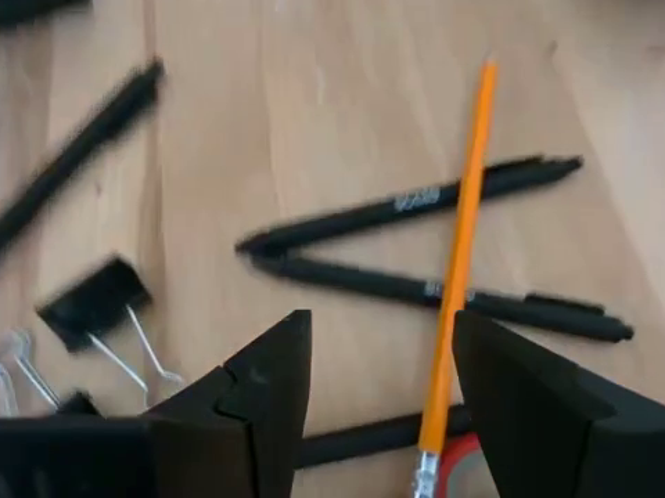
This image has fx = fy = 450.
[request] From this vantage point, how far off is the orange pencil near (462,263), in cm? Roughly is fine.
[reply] Roughly 17 cm.
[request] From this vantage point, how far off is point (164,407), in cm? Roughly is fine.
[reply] Roughly 6 cm.
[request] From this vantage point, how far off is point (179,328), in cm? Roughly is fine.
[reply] Roughly 16 cm.
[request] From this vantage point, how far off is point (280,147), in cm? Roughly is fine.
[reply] Roughly 19 cm.
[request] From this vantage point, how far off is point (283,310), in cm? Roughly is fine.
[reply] Roughly 17 cm.
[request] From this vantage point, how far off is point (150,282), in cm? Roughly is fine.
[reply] Roughly 17 cm.
